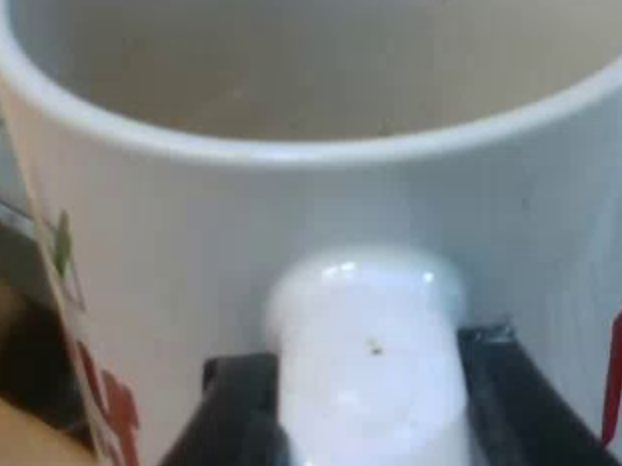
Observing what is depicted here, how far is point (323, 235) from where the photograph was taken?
4.66 inches

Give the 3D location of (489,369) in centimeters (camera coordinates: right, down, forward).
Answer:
(1.5, 1.1, 10.2)

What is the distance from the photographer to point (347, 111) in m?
0.193

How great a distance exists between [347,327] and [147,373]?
4.0 centimetres

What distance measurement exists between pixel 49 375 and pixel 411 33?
142mm

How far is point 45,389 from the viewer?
0.962 feet

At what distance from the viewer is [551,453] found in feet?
0.282

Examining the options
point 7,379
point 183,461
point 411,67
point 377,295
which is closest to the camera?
point 183,461

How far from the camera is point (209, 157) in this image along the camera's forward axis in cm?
11.6

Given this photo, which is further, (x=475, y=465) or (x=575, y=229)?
(x=575, y=229)

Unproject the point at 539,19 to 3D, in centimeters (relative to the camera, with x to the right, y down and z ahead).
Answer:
(3.2, -3.0, 17.0)

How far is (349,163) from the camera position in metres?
0.114

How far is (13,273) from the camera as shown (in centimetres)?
27.3

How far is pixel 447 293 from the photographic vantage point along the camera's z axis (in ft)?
0.384

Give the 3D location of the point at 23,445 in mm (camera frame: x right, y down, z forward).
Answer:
(-70, 51, 305)

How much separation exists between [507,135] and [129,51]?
7.2cm

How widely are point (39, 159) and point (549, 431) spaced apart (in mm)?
69

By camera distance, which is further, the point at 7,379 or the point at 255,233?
the point at 7,379

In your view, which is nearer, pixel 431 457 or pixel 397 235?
pixel 431 457

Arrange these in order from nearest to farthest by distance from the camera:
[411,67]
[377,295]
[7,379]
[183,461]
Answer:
[183,461], [377,295], [411,67], [7,379]

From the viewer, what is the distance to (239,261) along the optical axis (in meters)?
0.122

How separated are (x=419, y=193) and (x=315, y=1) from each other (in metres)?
0.074

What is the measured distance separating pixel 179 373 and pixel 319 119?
66 millimetres
